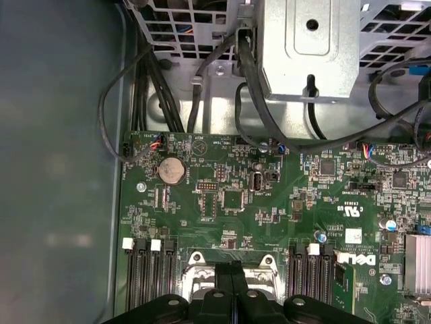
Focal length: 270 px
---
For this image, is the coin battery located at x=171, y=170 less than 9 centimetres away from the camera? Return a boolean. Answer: false
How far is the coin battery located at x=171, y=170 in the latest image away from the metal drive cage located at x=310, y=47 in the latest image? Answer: Approximately 12.6 centimetres.
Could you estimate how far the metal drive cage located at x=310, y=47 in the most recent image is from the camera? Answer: Approximately 13.1 centimetres.
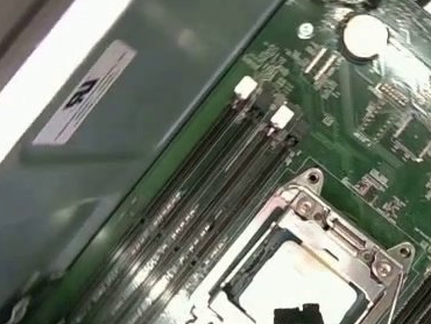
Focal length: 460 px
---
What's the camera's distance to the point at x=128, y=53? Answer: It's about 11.5 centimetres away.
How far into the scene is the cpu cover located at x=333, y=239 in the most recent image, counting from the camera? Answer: Maybe 20.8 centimetres.
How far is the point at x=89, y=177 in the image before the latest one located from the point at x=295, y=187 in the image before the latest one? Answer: The distance is about 14.9 centimetres.
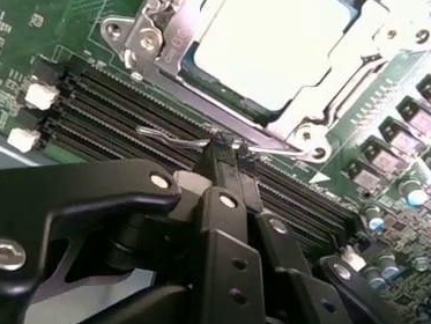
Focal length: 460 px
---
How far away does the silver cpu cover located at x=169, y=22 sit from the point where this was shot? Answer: Close to 16.1 centimetres.
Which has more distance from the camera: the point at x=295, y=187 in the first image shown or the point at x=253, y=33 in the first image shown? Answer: It would be the point at x=295, y=187 in the first image shown.
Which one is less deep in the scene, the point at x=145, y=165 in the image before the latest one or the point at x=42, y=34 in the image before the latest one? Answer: The point at x=42, y=34 in the image before the latest one, it seems.
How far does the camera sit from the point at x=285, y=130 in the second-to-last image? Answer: About 20.8 centimetres.
